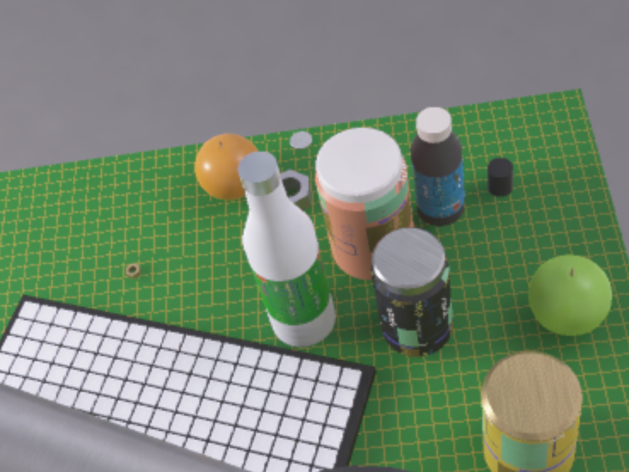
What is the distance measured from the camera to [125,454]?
0.473m

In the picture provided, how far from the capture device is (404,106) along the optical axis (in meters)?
2.141

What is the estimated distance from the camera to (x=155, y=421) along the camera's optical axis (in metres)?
0.935

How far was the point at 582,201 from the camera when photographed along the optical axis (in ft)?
3.349

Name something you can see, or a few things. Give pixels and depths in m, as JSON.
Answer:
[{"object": "can", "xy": [530, 420], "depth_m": 0.788}, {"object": "cap", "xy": [500, 176], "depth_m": 1.012}]

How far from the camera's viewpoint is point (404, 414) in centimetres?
92.4

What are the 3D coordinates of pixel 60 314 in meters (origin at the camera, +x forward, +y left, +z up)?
(1.014, 0.243, -0.075)

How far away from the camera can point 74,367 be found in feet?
3.217

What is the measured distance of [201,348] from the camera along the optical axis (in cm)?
97.0

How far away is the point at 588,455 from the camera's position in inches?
34.66

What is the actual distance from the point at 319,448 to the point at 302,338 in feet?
0.358

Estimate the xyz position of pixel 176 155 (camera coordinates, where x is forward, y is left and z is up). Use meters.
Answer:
(1.127, 0.147, 0.085)
